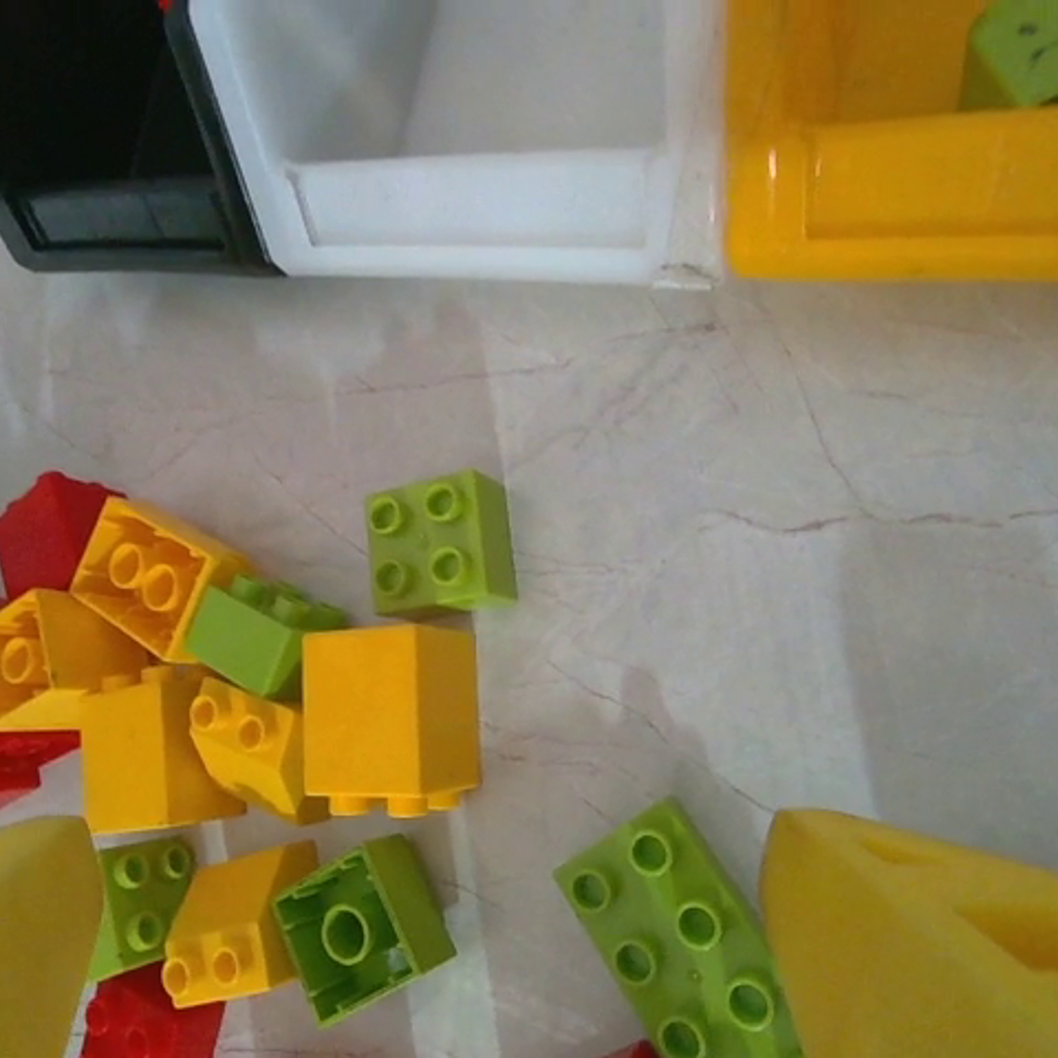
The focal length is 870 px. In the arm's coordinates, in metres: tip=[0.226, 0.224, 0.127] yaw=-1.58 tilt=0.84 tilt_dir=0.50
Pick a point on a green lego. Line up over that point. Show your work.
Green lego: at (651, 893)
Spot straight below the gripper: (666, 802)
Error right in the picture: about -0.004 m
Error up in the picture: about -0.019 m
Picture right, in the arm's axes = (cos(yaw), sin(yaw)) = (cos(-1.58), sin(-1.58)) = (-0.009, -1.000)
Picture up, in the arm's axes = (-sin(yaw), cos(yaw)) = (1.000, -0.009)
Move = error right * picture right + error up * picture up = -0.004 * (-0.009, -1.000) + (-0.019) * (1.000, -0.009) = (-0.019, 0.004) m
New position = tip + move = (0.226, 0.224) + (-0.019, 0.004) = (0.207, 0.228) m
Distance to move = sqrt((-0.019)^2 + 0.004^2) = 0.019 m
Lined up to begin with (within 0.02 m)? 0.019 < 0.02, so yes
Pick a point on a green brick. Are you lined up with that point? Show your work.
Green brick: at (439, 530)
Spot straight below the gripper: (666, 802)
Error right in the picture: about -0.048 m
Error up in the picture: about 0.064 m
Picture right, in the arm's axes = (cos(yaw), sin(yaw)) = (cos(-1.58), sin(-1.58)) = (-0.009, -1.000)
Picture up, in the arm's axes = (-sin(yaw), cos(yaw)) = (1.000, -0.009)
Move = error right * picture right + error up * picture up = -0.048 * (-0.009, -1.000) + 0.064 * (1.000, -0.009) = (0.064, 0.047) m
New position = tip + move = (0.226, 0.224) + (0.064, 0.047) = (0.290, 0.271) m
Distance to move = sqrt(0.064^2 + 0.047^2) = 0.079 m
Lined up (within 0.02 m)? 0.079 >= 0.02, so no
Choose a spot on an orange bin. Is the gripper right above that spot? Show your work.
Orange bin: at (860, 177)
Spot straight below the gripper: (666, 802)
Error right in the picture: about 0.052 m
Error up in the picture: about 0.109 m
Picture right, in the arm's axes = (cos(yaw), sin(yaw)) = (cos(-1.58), sin(-1.58)) = (-0.009, -1.000)
Picture up, in the arm's axes = (-sin(yaw), cos(yaw)) = (1.000, -0.009)
Move = error right * picture right + error up * picture up = 0.052 * (-0.009, -1.000) + 0.109 * (1.000, -0.009) = (0.109, -0.053) m
New position = tip + move = (0.226, 0.224) + (0.109, -0.053) = (0.335, 0.171) m
Distance to move = sqrt(0.109^2 + (-0.053)^2) = 0.121 m
Lined up (within 0.02 m)? 0.121 >= 0.02, so no
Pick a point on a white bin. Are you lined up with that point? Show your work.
White bin: at (415, 137)
Spot straight below the gripper: (666, 802)
Error right in the picture: about -0.059 m
Error up in the picture: about 0.188 m
Picture right, in the arm's axes = (cos(yaw), sin(yaw)) = (cos(-1.58), sin(-1.58)) = (-0.009, -1.000)
Picture up, in the arm's axes = (-sin(yaw), cos(yaw)) = (1.000, -0.009)
Move = error right * picture right + error up * picture up = -0.059 * (-0.009, -1.000) + 0.188 * (1.000, -0.009) = (0.189, 0.057) m
New position = tip + move = (0.226, 0.224) + (0.189, 0.057) = (0.415, 0.281) m
Distance to move = sqrt(0.189^2 + 0.057^2) = 0.197 m
Lined up (within 0.02 m)? 0.197 >= 0.02, so no
